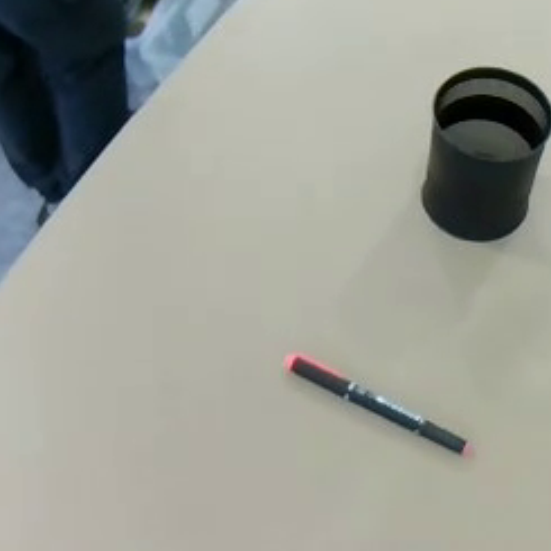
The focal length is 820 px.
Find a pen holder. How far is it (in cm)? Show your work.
Position in the image: (491, 111)
Endpoints: (462, 236), (503, 70)
Size in pixels = √((503 − 462)² + (236 − 70)²) = 171 px
True size ≈ 12.4 cm
Depth = focal length × true size / size in pixels = 820 × 12.4 / 171 = 59.5 cm
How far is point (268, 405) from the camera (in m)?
0.543
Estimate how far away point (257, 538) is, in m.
0.505
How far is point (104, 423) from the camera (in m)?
0.534
